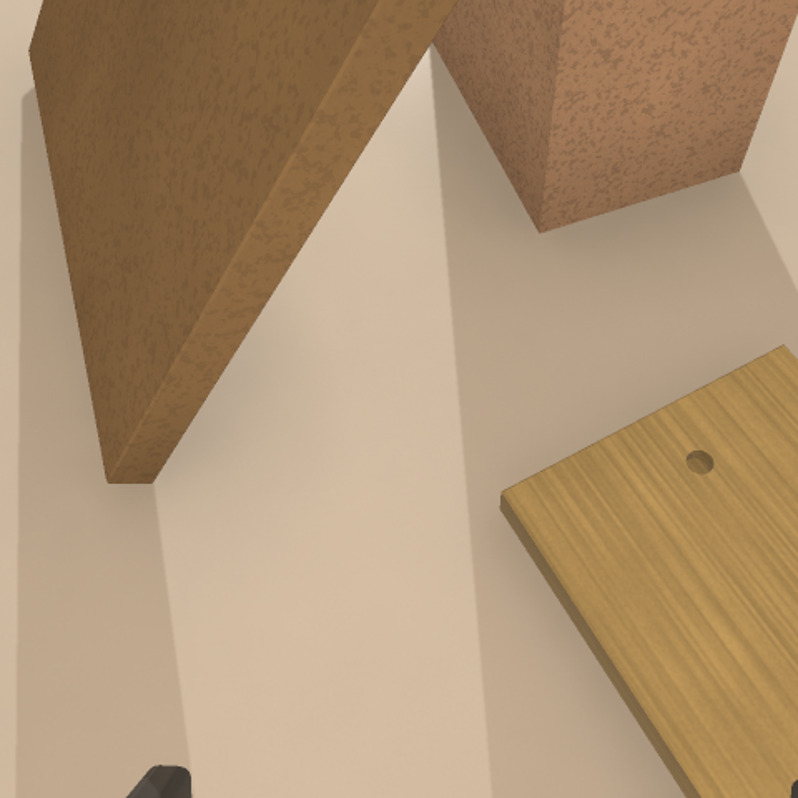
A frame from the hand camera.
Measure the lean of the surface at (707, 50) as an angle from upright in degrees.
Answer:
0
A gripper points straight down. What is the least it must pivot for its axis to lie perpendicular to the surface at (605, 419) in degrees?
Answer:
0
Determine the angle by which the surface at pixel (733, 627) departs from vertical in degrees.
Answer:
90
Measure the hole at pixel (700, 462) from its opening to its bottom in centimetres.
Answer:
0.4
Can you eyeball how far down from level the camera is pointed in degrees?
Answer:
60
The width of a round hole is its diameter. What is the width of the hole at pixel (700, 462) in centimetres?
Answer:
0.6
